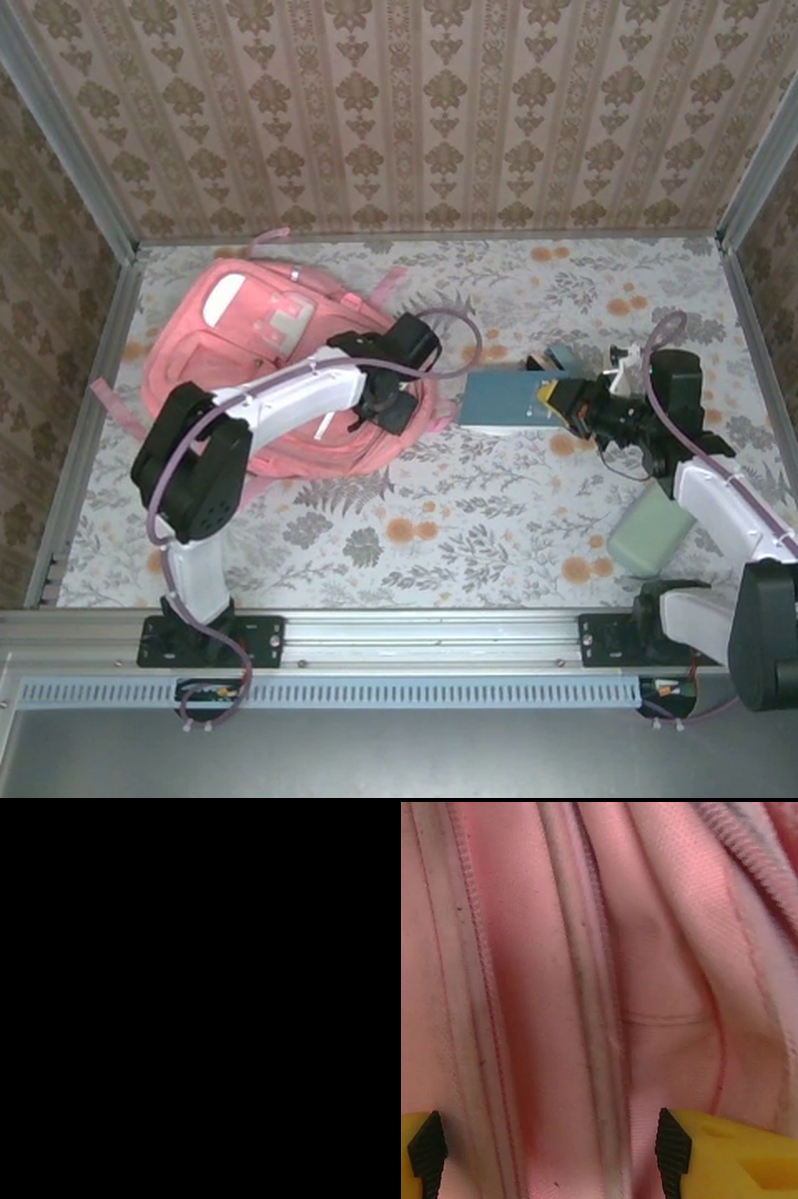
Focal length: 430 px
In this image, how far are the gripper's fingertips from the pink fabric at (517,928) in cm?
The gap is 4.4 cm.
